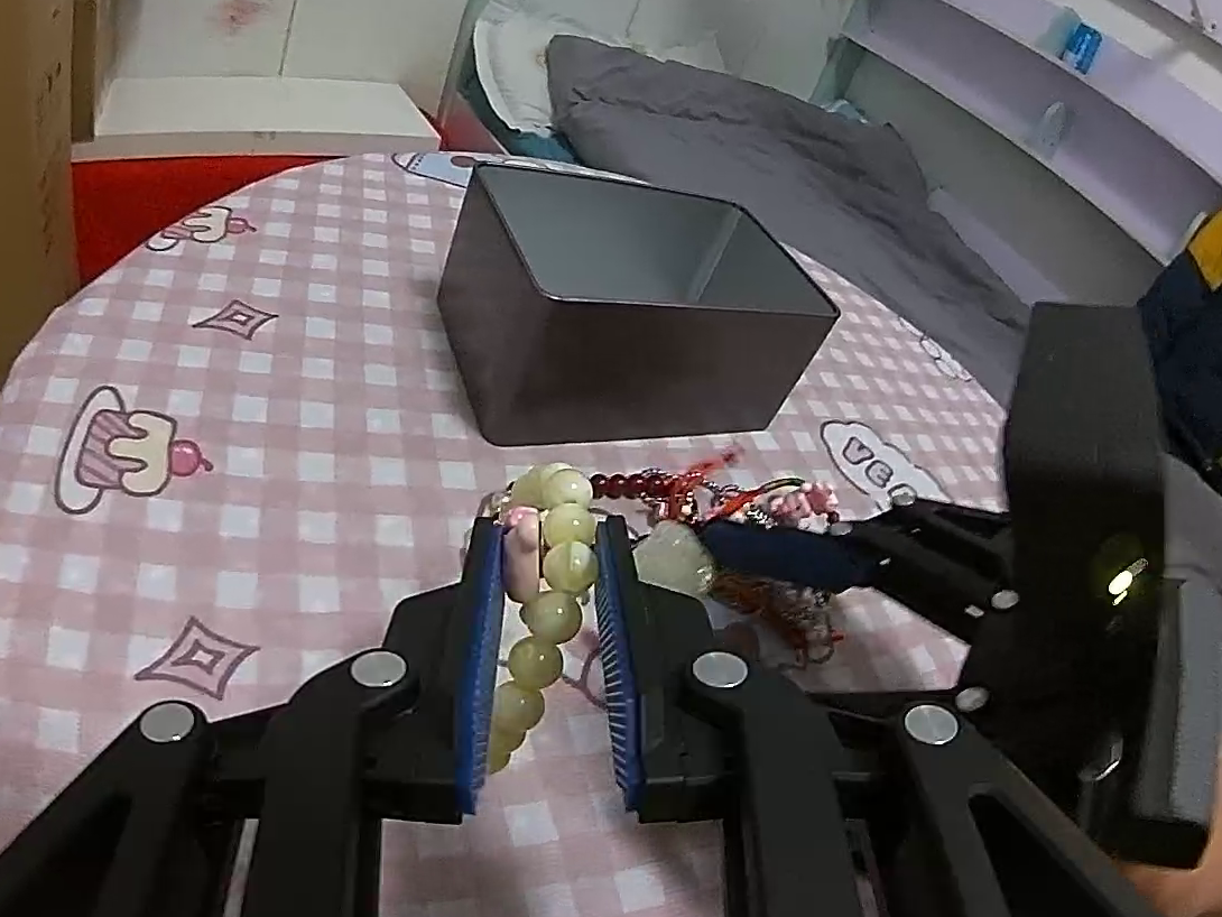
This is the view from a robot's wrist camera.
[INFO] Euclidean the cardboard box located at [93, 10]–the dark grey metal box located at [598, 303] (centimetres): 101
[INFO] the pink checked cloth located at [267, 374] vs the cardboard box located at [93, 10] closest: pink checked cloth
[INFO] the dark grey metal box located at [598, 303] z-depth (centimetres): 22
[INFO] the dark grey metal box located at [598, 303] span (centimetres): 17
